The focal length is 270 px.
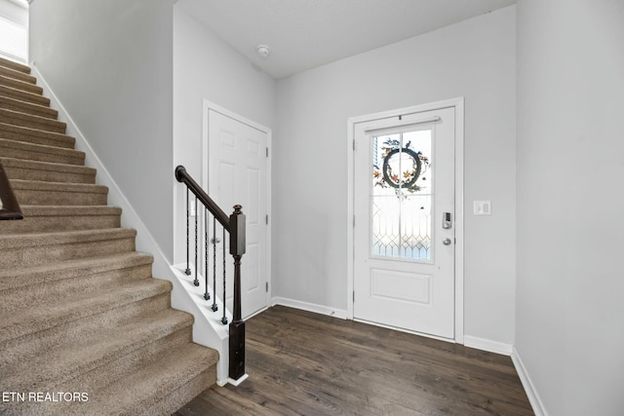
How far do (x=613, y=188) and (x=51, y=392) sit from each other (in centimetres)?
242

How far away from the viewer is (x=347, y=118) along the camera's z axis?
284cm

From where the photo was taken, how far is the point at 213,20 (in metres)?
2.34

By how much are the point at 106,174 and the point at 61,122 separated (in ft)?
3.63

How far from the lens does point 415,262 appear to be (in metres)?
2.53

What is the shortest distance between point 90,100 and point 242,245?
2.45 meters

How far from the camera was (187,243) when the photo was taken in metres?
2.08

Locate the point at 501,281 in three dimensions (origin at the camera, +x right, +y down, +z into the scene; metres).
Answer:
(1.51, 0.58, 2.18)

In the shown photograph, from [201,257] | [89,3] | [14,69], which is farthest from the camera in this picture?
[14,69]

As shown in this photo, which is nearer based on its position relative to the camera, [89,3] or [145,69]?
[145,69]

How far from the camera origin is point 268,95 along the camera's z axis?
319 centimetres

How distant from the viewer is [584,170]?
110 cm

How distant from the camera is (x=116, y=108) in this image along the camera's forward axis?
2.57m

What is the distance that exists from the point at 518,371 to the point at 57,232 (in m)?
3.52

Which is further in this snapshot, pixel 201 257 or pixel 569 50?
pixel 201 257

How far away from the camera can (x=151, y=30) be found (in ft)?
7.54

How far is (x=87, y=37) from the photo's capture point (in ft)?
9.31

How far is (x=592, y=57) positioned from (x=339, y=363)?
218 centimetres

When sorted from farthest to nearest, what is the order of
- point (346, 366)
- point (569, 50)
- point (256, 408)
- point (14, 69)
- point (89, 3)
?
point (14, 69) > point (89, 3) > point (346, 366) > point (256, 408) > point (569, 50)

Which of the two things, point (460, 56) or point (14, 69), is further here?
point (14, 69)

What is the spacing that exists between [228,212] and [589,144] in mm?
2517

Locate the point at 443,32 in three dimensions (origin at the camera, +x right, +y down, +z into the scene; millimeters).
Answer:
(1155, -1545, 2402)

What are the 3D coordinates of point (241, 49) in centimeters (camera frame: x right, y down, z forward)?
(-71, -159, 273)
